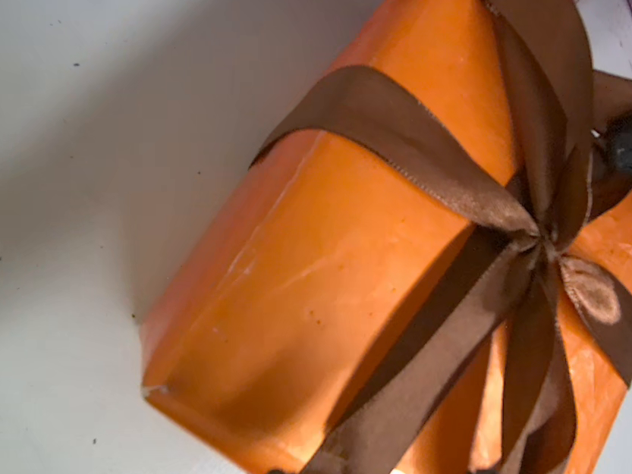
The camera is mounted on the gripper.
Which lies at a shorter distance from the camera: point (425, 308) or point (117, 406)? Point (425, 308).
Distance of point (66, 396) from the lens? Approx. 0.18 m.
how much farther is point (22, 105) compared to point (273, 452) Approx. 0.05 m.
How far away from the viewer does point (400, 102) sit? Approx. 0.14 m.
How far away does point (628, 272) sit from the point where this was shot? Approx. 0.17 m.
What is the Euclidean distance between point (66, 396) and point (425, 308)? Approx. 0.12 m.
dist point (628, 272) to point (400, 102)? Approx. 0.11 m.
